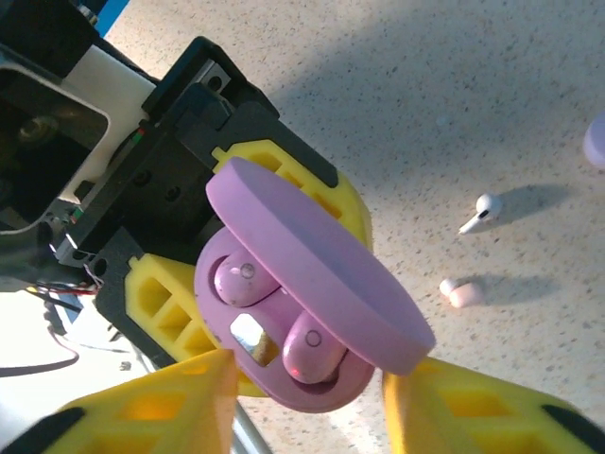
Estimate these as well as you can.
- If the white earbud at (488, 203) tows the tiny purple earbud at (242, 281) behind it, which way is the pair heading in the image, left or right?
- right
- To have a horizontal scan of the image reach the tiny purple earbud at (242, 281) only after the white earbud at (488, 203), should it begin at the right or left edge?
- right
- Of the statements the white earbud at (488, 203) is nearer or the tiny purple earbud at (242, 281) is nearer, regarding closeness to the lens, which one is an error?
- the white earbud is nearer
